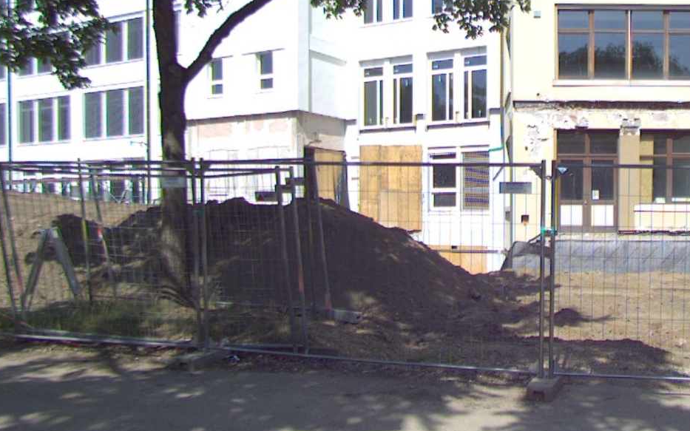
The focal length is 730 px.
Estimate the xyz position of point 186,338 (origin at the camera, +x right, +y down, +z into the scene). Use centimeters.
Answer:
(-168, 129, 846)

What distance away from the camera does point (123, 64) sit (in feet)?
150

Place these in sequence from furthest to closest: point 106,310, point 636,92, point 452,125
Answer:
point 452,125 > point 636,92 > point 106,310

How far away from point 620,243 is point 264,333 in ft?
62.3

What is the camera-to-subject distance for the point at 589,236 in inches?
966

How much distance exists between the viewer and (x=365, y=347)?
8.31 metres

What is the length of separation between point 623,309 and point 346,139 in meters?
25.0

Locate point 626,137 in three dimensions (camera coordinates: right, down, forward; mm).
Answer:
(9725, -2651, 24280)

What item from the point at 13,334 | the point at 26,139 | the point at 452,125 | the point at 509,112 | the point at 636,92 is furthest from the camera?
the point at 26,139

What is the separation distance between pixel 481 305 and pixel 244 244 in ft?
14.4

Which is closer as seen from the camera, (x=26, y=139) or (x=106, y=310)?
(x=106, y=310)

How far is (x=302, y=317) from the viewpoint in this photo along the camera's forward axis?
917 cm

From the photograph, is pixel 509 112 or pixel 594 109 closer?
pixel 594 109

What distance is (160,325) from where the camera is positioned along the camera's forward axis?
8.83 meters

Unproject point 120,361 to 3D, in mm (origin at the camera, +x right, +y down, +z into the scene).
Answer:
(-2215, 1430, 7967)

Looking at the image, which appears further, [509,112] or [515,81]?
[509,112]

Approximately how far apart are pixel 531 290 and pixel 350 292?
512 cm

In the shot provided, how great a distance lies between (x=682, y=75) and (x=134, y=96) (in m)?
31.8

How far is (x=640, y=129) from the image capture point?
2427 cm

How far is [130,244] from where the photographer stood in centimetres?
1355

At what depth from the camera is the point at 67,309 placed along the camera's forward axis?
10.3 m

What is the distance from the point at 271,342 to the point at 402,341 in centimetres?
177

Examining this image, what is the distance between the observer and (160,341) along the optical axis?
8.30 meters
